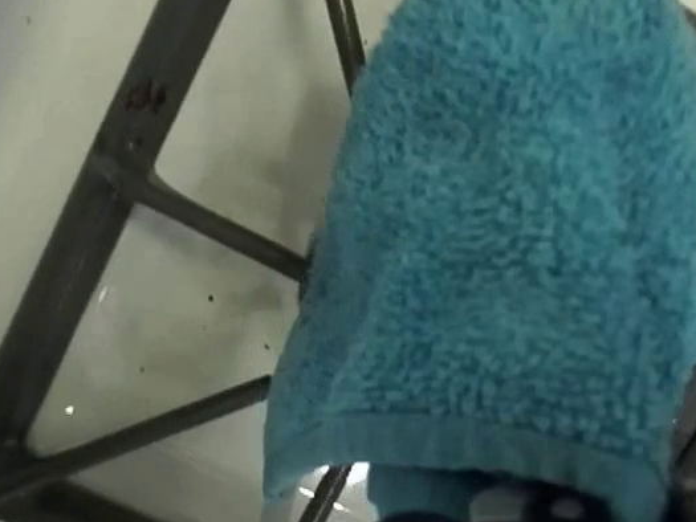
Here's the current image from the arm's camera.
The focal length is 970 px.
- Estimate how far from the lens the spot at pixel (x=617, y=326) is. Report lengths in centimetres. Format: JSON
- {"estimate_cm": 13.1}
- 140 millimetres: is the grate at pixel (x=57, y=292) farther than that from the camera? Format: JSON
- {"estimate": true}
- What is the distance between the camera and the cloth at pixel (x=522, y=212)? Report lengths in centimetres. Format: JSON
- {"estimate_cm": 13.8}
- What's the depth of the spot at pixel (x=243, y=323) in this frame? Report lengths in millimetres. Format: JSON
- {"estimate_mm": 345}
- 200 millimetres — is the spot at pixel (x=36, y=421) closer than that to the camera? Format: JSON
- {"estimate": false}
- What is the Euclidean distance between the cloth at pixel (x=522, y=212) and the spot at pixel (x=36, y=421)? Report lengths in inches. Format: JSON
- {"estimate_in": 10.1}
